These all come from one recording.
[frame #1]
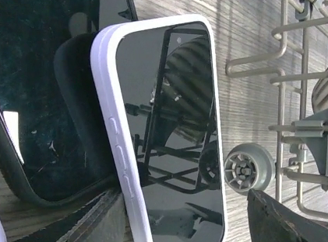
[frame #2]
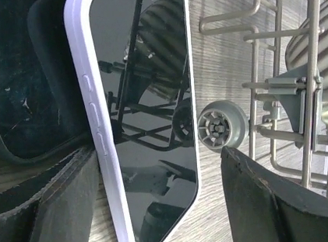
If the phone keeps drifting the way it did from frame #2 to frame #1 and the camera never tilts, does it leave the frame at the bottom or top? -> bottom
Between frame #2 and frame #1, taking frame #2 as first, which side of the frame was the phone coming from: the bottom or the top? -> the top
